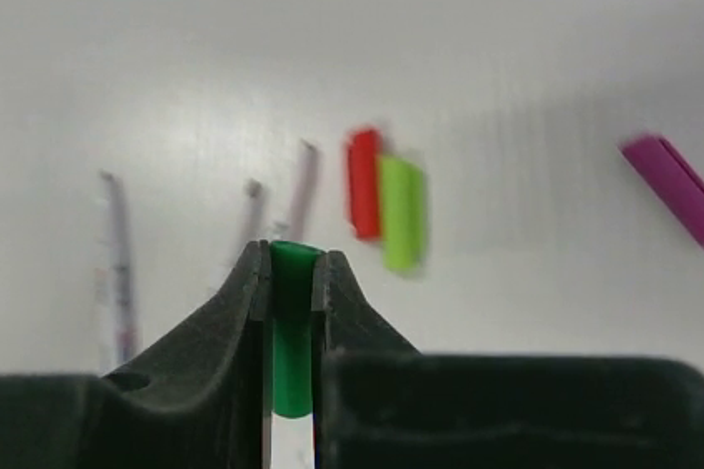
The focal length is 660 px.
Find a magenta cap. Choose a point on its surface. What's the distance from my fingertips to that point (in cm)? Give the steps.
Where the fingertips would meet: pixel (315, 257), depth ≈ 14.9 cm
Magenta cap: pixel (654, 158), depth ≈ 21.3 cm
Forward = object depth - fingertip depth = 21.3 - 14.9 = 6.4 cm
Right of the fingertips ≈ 11.0 cm
Down from the fingertips ≈ -2.5 cm
Distance = sqrt(forward^2 + right^2 + down^2) = sqrt(6.4^2 + 11.0^2 + (-2.5)^2) = 13.0 cm
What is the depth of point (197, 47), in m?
0.29
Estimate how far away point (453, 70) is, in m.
0.25
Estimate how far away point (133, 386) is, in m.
0.07
